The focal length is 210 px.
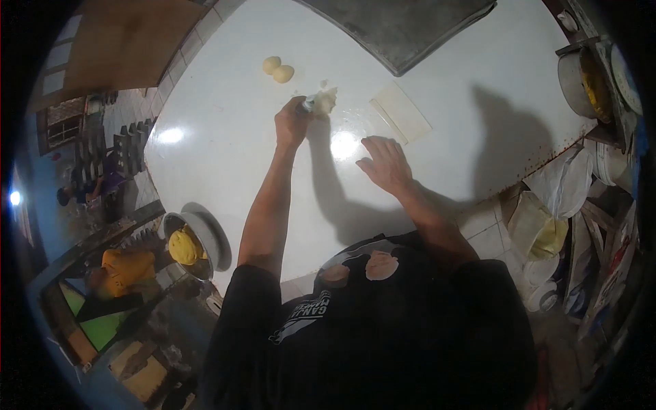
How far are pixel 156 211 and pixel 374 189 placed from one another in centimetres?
290.8

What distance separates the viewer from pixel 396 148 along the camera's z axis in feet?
1.61

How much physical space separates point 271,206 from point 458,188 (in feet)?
1.52

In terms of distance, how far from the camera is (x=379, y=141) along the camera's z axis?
48.6 cm

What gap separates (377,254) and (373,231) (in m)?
0.26

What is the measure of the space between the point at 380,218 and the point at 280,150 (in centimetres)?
34.6

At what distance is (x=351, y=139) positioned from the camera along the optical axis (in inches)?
21.35

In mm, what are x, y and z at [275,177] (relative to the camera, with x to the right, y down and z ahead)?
(-116, -49, 402)

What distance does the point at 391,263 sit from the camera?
1.083 ft

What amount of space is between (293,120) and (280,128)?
0.04 meters

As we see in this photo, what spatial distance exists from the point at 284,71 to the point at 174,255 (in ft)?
2.68

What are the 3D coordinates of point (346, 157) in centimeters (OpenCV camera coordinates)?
(3.3, -12.1, 56.3)

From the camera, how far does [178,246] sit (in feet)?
2.21

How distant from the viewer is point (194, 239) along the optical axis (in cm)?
71.1

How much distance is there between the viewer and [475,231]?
3.995 feet

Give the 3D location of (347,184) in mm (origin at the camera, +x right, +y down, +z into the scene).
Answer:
(36, -51, 589)

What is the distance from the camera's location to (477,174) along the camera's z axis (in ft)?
1.52

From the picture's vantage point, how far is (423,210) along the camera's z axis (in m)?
0.44
